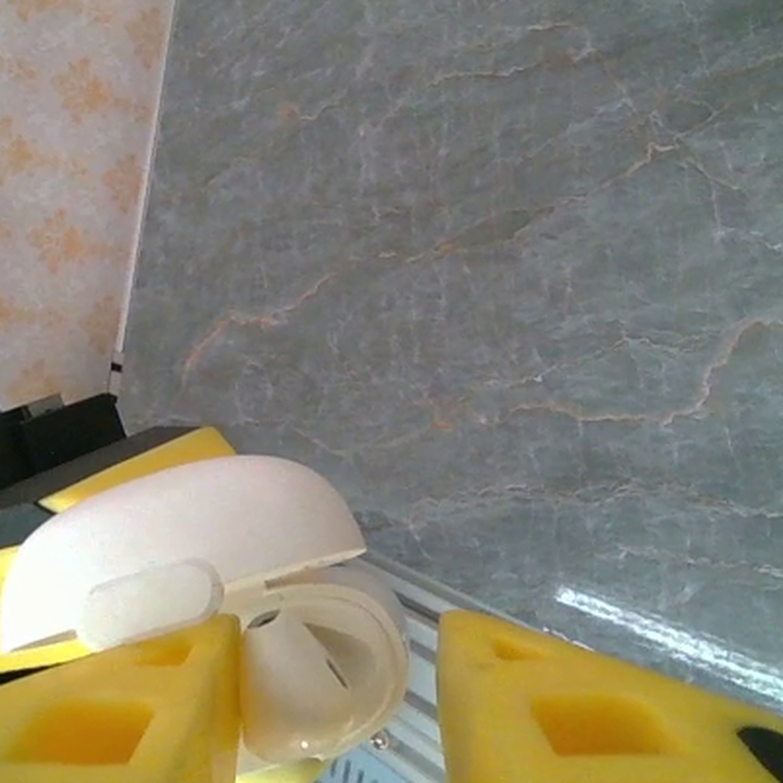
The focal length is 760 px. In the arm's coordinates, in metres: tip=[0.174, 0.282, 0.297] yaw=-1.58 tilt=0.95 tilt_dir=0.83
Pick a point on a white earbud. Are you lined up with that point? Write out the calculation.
White earbud: pixel (281, 676)
Where the gripper would land if lowered vertically: (340, 646)
Offset right in the image ≈ -0.002 m
Offset up in the image ≈ -0.002 m
Image right, in the arm's axes = (cos(yaw), sin(yaw)) = (cos(-1.58), sin(-1.58)) = (-0.009, -1.000)
Image up, in the arm's axes = (-sin(yaw), cos(yaw)) = (1.000, -0.009)
Move = offset right × image right + offset up × image up = -0.002 × (-0.009, -1.000) + (-0.002) × (1.000, -0.009) = (-0.002, 0.002) m
Goal = tip + move = (0.174, 0.282) + (-0.002, 0.002) = (0.172, 0.284) m
Distance to move = √((-0.002)² + 0.002²) = 0.003 m
Lined up (within 0.02 m)? 0.003 < 0.02, so yes
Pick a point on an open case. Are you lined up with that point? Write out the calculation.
Open case: pixel (361, 651)
Where the gripper would land if lowered vertically: (340, 646)
Offset right in the image ≈ 0.000 m
Offset up in the image ≈ -0.001 m
Image right, in the arm's axes = (cos(yaw), sin(yaw)) = (cos(-1.58), sin(-1.58)) = (-0.009, -1.000)
Image up, in the arm's axes = (-sin(yaw), cos(yaw)) = (1.000, -0.009)
Move = offset right × image right + offset up × image up = 0.000 × (-0.009, -1.000) + (-0.001) × (1.000, -0.009) = (-0.001, 0.000) m
Goal = tip + move = (0.174, 0.282) + (-0.001, 0.000) = (0.173, 0.282) m
Distance to move = √((-0.001)² + 0.000²) = 0.001 m
Lined up (within 0.02 m)? 0.001 < 0.02, so yes
